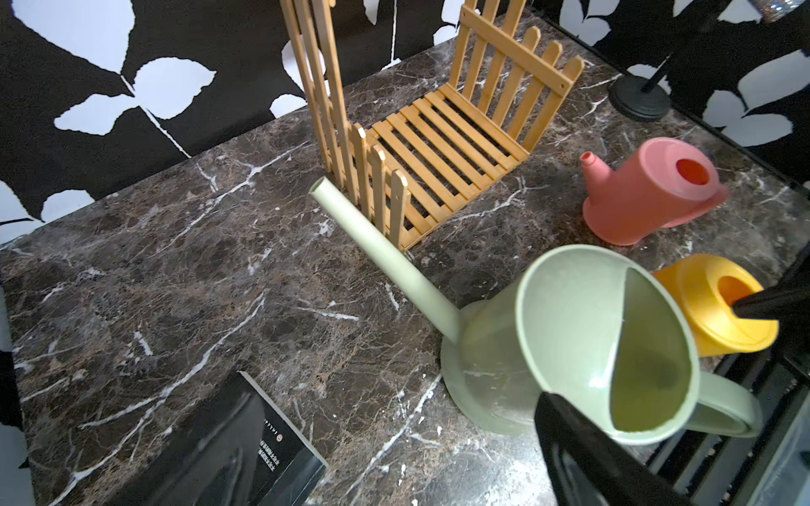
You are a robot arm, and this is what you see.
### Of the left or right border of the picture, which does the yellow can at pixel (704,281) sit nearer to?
right

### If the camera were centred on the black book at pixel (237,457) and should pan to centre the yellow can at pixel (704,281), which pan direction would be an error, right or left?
left

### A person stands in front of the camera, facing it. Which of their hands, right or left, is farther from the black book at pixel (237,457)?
left

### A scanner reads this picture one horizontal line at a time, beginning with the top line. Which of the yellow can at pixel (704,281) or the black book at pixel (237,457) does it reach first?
the yellow can

